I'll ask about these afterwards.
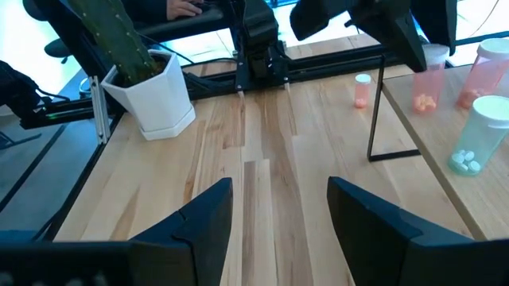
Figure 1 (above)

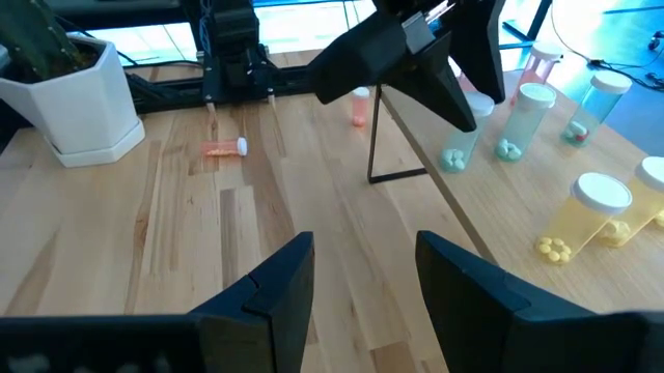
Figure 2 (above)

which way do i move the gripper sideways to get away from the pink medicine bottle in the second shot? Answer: Left.
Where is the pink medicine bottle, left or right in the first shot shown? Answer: Right.
